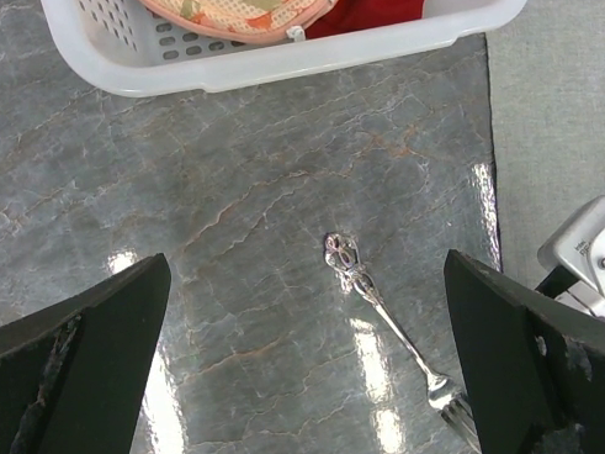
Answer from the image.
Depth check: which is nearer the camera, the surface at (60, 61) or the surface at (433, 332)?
surface at (60, 61)
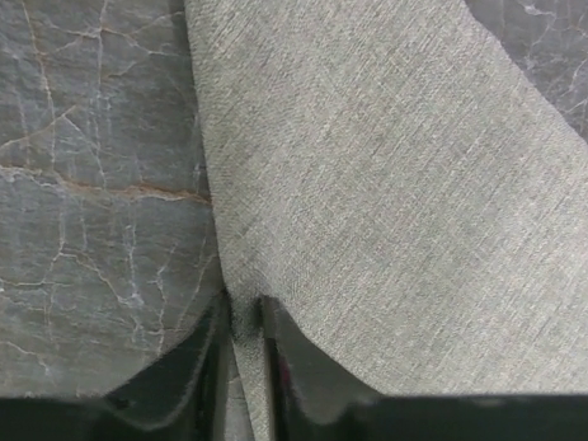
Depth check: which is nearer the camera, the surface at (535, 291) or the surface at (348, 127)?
surface at (348, 127)
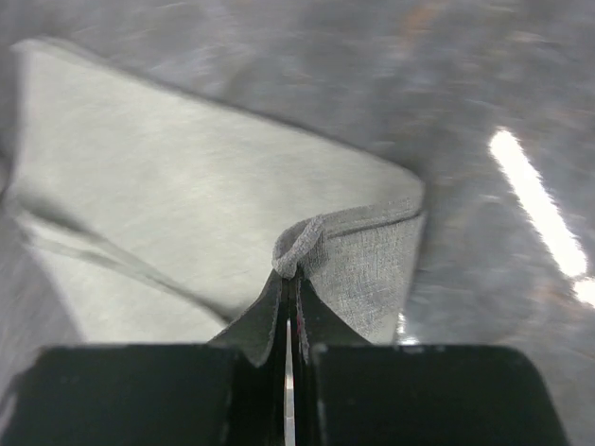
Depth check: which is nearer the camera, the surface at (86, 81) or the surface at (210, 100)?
surface at (210, 100)
